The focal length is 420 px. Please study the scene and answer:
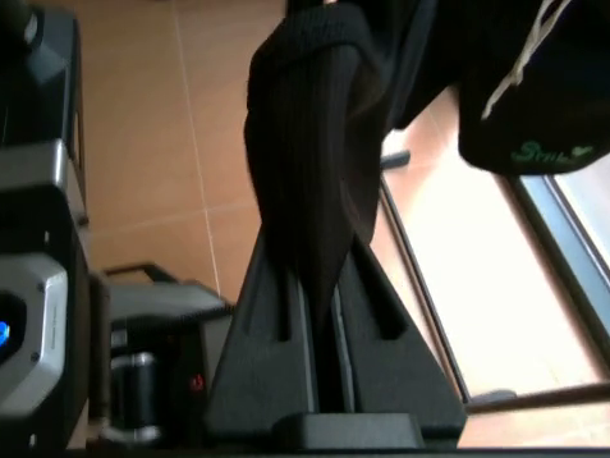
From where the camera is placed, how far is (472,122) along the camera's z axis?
1.855 feet

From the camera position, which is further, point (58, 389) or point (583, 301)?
point (583, 301)

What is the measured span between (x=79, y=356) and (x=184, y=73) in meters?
1.364

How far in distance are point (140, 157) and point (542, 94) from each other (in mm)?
1199

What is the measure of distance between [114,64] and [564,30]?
5.051ft

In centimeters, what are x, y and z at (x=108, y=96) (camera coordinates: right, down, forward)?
(-73.2, -48.9, 146.1)

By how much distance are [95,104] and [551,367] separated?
1.640 m

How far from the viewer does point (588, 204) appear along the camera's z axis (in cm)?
116.7

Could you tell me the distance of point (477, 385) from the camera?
3.482ft

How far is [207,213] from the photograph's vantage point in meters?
1.269

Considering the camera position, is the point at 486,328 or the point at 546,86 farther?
the point at 486,328

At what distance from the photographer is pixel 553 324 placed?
1.109m

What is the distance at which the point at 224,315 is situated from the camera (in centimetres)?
88.9

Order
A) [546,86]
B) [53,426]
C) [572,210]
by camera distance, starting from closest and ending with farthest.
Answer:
[53,426]
[546,86]
[572,210]

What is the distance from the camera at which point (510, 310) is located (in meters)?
1.129

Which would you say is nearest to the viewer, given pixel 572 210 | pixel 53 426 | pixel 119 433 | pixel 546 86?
pixel 53 426

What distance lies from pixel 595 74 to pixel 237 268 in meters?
0.941

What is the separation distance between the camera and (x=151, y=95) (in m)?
1.462

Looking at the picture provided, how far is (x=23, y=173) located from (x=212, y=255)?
0.841 metres

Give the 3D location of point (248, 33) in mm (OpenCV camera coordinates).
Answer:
(-227, -765, 1599)

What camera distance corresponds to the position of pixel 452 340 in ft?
3.628

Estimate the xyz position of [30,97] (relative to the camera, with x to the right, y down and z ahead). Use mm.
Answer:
(-298, -142, 418)

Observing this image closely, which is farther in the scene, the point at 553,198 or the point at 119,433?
the point at 553,198
